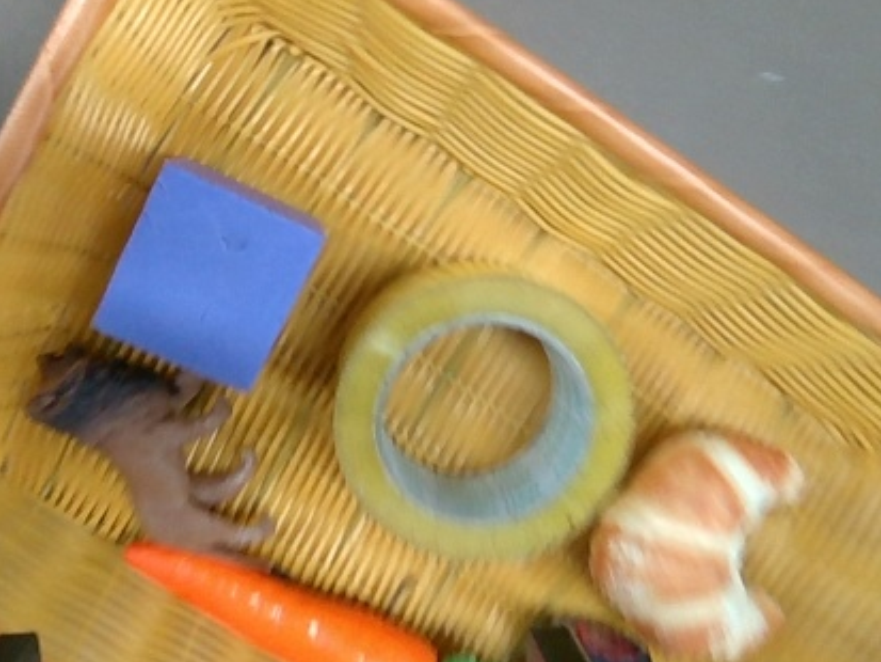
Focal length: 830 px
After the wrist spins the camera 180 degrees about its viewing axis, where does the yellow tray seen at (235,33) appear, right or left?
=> right
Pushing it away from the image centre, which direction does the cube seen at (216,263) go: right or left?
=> left
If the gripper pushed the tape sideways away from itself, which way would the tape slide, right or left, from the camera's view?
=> right
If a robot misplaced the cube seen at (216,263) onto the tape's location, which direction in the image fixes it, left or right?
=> left
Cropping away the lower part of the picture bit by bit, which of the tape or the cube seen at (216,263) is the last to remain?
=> the cube
